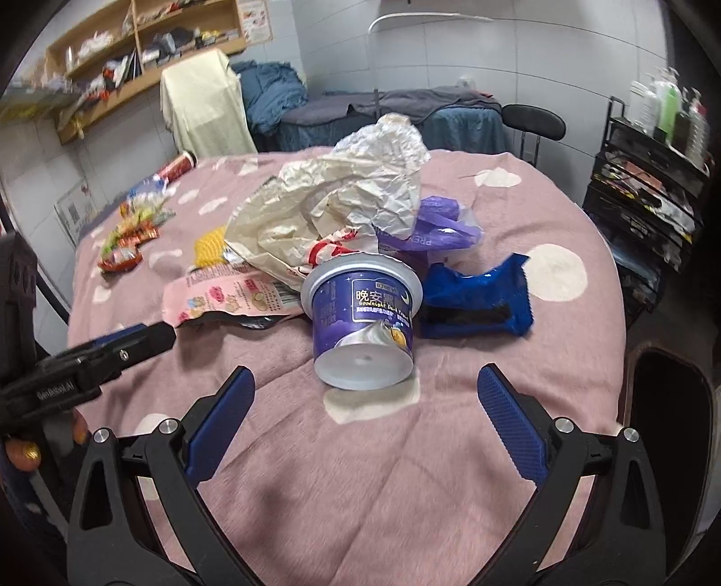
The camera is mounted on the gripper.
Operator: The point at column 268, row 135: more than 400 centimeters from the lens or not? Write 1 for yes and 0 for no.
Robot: 0
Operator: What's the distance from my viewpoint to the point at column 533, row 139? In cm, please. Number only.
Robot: 97.0
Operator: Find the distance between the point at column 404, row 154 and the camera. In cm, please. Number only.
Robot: 18.0
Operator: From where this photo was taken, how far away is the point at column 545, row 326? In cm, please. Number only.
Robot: 17.2
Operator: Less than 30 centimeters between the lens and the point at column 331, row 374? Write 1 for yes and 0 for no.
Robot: 1
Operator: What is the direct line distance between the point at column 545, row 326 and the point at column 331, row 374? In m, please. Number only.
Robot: 0.156
